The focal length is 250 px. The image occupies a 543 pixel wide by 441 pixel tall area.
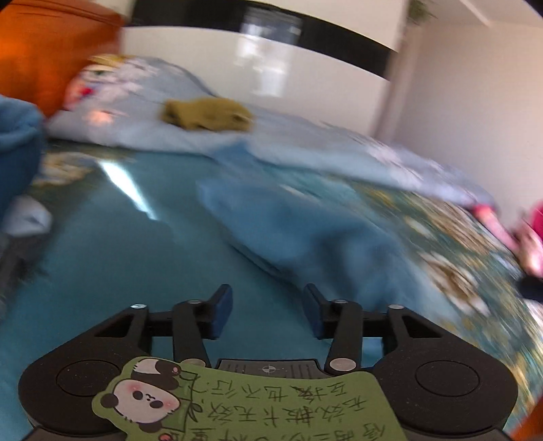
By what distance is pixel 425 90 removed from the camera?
94.10 inches

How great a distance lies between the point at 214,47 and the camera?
1387 millimetres

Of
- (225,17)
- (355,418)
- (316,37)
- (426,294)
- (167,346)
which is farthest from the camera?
(316,37)

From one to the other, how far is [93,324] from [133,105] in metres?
0.77

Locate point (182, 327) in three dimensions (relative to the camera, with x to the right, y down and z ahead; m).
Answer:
(-0.030, 0.033, 0.080)

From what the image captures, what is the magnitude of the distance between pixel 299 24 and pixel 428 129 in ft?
6.61

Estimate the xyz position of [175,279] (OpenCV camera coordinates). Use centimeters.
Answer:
(-10.2, 5.1, 26.3)

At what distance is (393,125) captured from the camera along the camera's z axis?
3100mm

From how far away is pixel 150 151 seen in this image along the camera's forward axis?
574 mm

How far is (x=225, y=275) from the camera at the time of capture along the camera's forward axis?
0.941 feet

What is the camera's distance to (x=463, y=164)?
6.269 ft

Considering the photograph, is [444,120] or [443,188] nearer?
[443,188]

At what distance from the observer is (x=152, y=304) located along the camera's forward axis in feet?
0.74

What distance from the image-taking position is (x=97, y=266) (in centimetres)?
24.3

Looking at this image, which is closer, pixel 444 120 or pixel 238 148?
pixel 238 148

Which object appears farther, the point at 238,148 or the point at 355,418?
the point at 238,148

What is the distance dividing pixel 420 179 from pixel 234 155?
0.64 m

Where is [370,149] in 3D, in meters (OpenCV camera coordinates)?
(0.345, -0.282, 0.784)

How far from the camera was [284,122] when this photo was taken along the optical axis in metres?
1.03

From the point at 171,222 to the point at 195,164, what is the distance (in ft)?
0.82

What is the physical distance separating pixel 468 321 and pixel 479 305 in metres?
0.07

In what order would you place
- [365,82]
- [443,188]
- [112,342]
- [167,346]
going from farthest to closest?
[365,82] → [443,188] → [167,346] → [112,342]

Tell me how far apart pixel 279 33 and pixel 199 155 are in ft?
4.80
